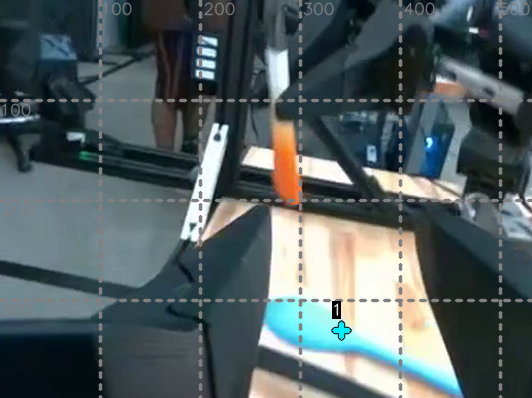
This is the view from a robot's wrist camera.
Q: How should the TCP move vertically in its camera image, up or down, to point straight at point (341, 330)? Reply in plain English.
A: As shown by the wrist cam, the gripper reaches point (341, 330) in aim by moving down.
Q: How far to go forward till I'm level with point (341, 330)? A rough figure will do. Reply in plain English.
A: The along-axis distance from the fingertips to point (341, 330) works out to 237 millimeters.
